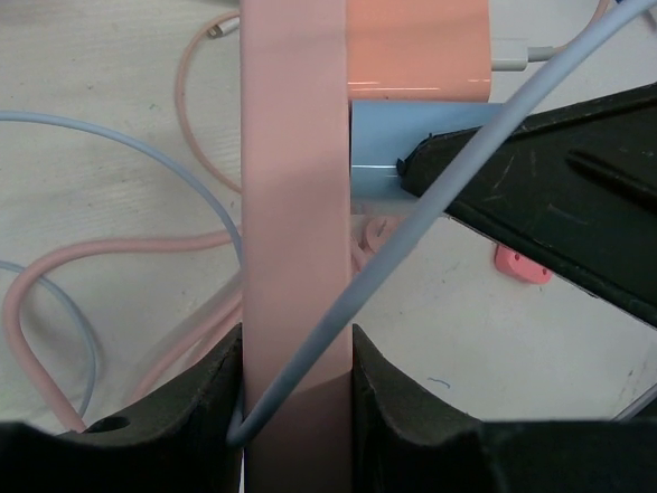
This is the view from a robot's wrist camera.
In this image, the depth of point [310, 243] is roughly 105 mm.
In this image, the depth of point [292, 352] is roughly 104 mm.
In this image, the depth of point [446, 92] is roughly 114 mm.
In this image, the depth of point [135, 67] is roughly 244 mm.
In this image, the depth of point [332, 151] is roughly 106 mm.
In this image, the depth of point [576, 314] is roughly 413 mm.
